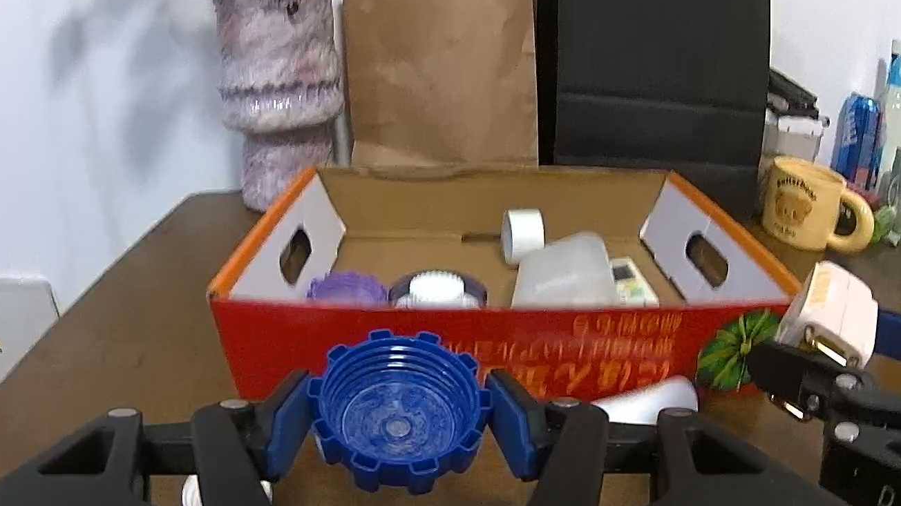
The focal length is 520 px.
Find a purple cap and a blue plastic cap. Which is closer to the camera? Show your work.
Purple cap: pixel (345, 287), depth ≈ 35.6 cm
Blue plastic cap: pixel (399, 405), depth ≈ 14.6 cm
Comparison: 14.6 < 35.6
Answer: blue plastic cap
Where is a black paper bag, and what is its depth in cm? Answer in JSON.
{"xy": [664, 7], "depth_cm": 43.1}
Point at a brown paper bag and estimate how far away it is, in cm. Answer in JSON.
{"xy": [441, 34], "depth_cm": 50.7}
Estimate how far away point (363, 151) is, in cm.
57.4
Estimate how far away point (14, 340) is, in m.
0.805
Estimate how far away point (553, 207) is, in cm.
45.1
